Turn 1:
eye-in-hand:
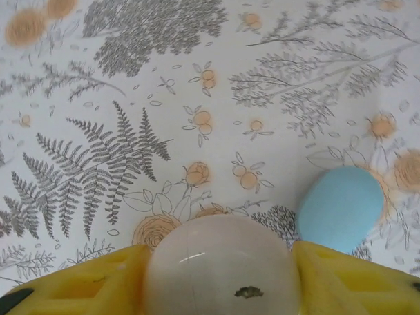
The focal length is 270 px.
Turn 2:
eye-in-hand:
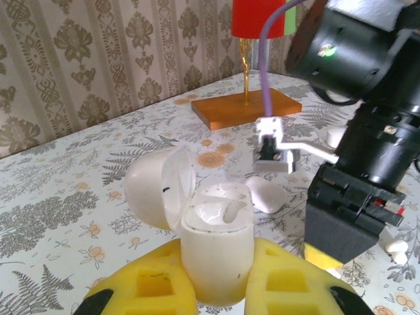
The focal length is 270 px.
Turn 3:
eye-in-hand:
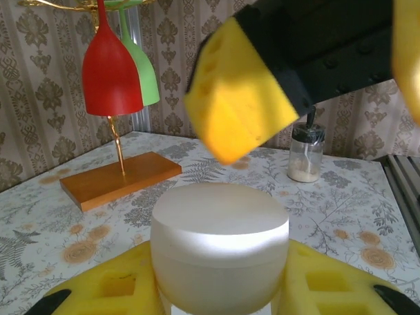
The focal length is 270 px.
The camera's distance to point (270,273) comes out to 62 millimetres.
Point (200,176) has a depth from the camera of 572 millimetres.
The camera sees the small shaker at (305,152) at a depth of 516 millimetres.
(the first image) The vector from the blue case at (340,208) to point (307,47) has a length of 130 millimetres.
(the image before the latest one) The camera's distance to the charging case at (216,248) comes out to 64 millimetres.
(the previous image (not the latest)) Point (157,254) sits 78 millimetres from the camera.
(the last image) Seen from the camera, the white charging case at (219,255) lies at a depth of 59 millimetres.
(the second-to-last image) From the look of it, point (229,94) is 629 millimetres from the camera.
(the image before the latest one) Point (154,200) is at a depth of 68 millimetres.
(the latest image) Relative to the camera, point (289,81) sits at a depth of 134 millimetres.
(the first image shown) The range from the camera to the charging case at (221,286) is 70 millimetres.
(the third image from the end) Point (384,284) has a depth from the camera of 63 millimetres.
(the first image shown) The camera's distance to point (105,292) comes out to 62 millimetres.
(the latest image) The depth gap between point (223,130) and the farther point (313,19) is 23 millimetres.
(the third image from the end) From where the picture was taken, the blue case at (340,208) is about 161 millimetres away.
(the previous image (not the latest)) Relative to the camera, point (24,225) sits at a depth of 328 millimetres.
